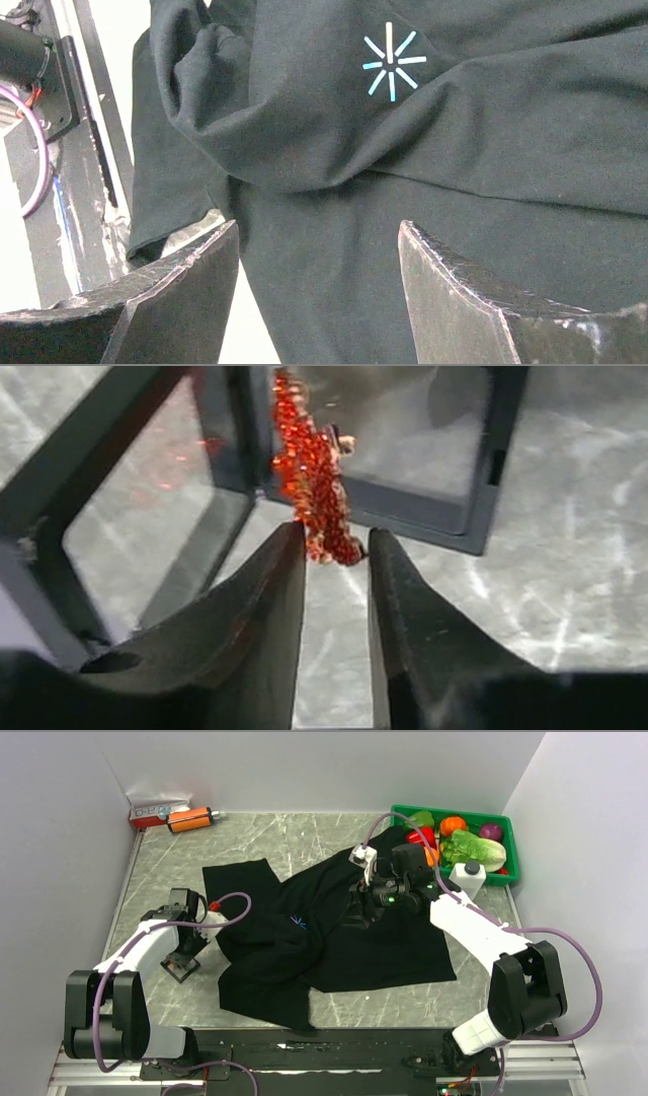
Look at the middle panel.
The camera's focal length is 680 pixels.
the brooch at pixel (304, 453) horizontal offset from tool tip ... Left: 0.007m
